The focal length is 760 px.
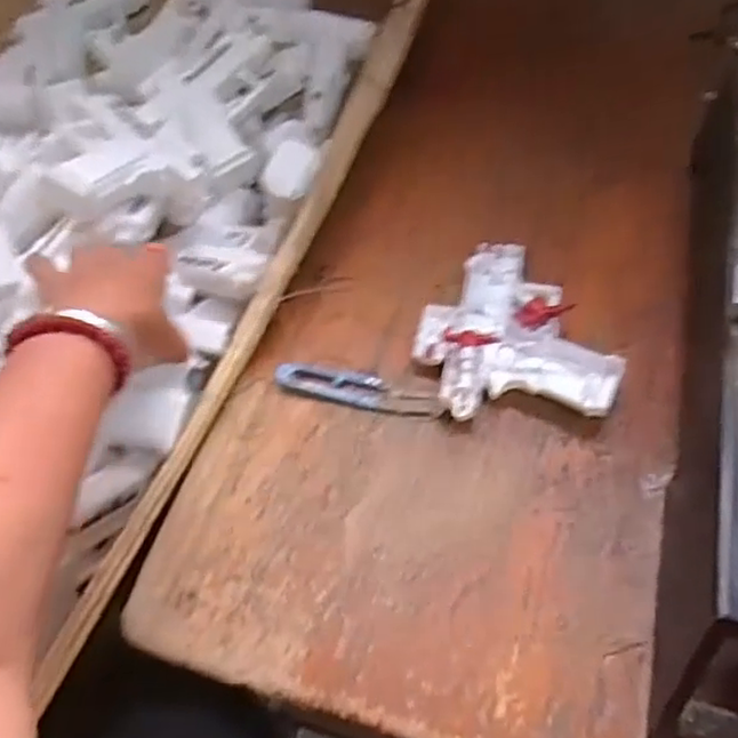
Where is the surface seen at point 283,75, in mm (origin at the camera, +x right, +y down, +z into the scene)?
(-76, -261, 671)

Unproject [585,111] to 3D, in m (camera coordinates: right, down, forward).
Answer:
(0.185, -0.220, 0.646)

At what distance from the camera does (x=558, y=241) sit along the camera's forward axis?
590mm

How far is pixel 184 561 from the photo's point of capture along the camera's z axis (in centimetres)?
43.1

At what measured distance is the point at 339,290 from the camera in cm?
54.5

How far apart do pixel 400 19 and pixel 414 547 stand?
405 mm

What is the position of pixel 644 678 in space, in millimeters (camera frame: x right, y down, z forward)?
(144, 161, 393)

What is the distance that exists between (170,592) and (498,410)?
228 millimetres

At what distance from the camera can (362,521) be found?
446 mm

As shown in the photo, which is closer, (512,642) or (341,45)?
(512,642)

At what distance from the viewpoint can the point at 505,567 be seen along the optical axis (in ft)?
1.409

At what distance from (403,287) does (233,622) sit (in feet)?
0.867

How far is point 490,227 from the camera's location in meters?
0.602

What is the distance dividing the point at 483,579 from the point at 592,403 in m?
0.135

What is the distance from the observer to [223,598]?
42.0 centimetres

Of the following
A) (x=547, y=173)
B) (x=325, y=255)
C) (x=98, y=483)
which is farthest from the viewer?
(x=547, y=173)

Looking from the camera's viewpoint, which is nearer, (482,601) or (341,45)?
(482,601)

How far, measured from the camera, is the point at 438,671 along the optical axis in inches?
15.60

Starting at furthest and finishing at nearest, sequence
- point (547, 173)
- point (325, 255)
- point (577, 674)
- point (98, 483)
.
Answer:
1. point (547, 173)
2. point (325, 255)
3. point (98, 483)
4. point (577, 674)

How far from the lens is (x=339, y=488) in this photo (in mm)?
459

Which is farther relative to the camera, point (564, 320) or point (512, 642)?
point (564, 320)

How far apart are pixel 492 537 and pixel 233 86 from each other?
454 millimetres

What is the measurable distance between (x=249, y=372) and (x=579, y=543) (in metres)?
0.236
